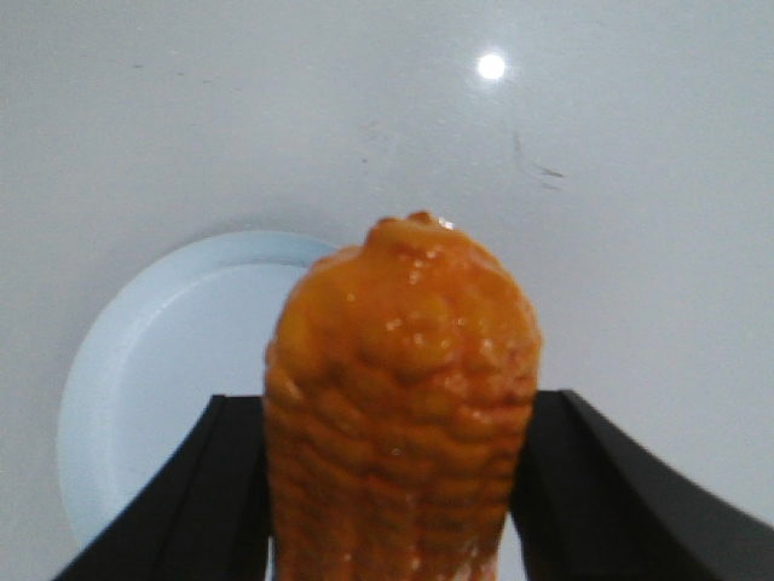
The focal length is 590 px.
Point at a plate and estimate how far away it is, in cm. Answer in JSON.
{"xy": [146, 364], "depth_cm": 28.9}
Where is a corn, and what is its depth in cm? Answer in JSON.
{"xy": [405, 328], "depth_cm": 8.7}
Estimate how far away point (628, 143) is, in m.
0.284
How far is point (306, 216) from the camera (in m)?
0.294
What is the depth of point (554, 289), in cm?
27.8
